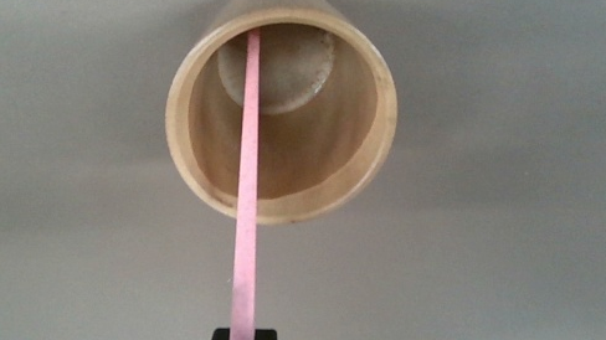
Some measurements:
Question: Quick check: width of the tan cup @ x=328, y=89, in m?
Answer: 0.079 m

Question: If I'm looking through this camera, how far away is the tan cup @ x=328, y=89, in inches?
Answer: 10.7 in

